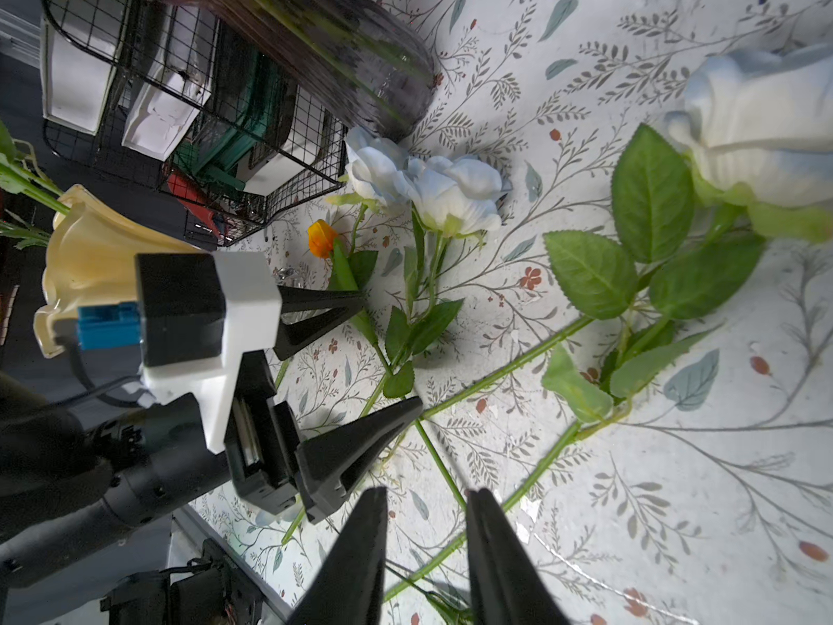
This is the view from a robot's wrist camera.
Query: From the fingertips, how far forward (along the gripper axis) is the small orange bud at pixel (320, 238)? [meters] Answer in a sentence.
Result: Only counting the approach direction, the small orange bud at pixel (320, 238) is forward of the fingertip plane by 0.319 meters.
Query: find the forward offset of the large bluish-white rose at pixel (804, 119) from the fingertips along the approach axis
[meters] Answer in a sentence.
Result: The along-axis distance from the fingertips to the large bluish-white rose at pixel (804, 119) works out to 0.080 meters.
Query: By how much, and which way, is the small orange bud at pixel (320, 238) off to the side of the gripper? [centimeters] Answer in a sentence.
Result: In the left-right direction, the small orange bud at pixel (320, 238) is displaced from the claw by 12.5 centimeters left.
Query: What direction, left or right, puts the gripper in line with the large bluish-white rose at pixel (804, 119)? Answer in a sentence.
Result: In the photo, the large bluish-white rose at pixel (804, 119) is found to the right of the gripper.
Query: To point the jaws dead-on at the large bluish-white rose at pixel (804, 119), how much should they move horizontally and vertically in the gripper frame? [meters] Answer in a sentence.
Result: The alignment correction needed for the large bluish-white rose at pixel (804, 119) in the gripper's own frame is 0.135 meters right and 0.088 meters up.
